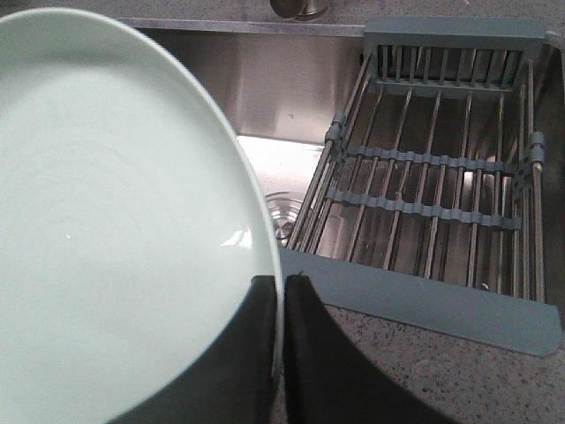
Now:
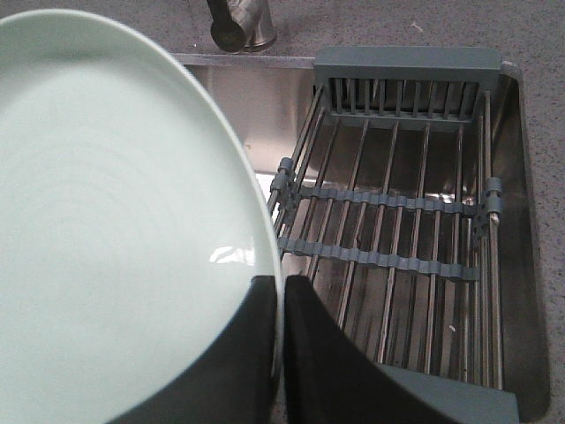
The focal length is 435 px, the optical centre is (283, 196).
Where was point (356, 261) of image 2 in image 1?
[401, 211]
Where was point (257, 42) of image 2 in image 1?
[309, 11]
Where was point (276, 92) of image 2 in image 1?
[325, 60]
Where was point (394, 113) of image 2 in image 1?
[437, 82]
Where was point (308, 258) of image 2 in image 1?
[355, 208]
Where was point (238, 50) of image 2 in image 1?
[293, 17]
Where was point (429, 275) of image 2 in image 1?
[471, 224]
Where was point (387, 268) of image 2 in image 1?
[431, 217]
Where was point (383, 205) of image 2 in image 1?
[427, 163]
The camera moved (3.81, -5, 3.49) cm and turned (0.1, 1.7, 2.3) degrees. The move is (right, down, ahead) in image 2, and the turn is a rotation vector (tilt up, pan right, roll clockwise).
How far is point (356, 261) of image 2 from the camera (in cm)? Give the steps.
Same point in image 1: (401, 211)
Lens distortion: small
Corrected for the turn = (401, 211) rotated by (-0.1, -1.7, -2.3) degrees = (388, 207)
Shift in y = 207 − 261 = -54 px
Pixels from centre = 207 − 196 = 11 px
Depth = (focal length × move down − pixels from centre × move ahead) / shift = (435 × (-5) − 11 × 3.49) / (-54) = (-2175 − 38.39) / (-54) = -2213.39 / (-54) = 41.0 cm
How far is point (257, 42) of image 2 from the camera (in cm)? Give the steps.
Same point in image 1: (309, 11)
Lens distortion: small
Corrected for the turn = (309, 11) rotated by (-0.1, -1.7, -2.3) degrees = (289, 11)
Shift in x = 289 − 257 = 32 px
Pixels from centre = 289 − 283 = 6 px
Depth = (focal length × move right − pixels from centre × move ahead) / shift = (435 × 3.81 − 6 × 3.49) / 32 = (1657.35 − 20.94) / 32 = 1636.41 / 32 = 51.1 cm
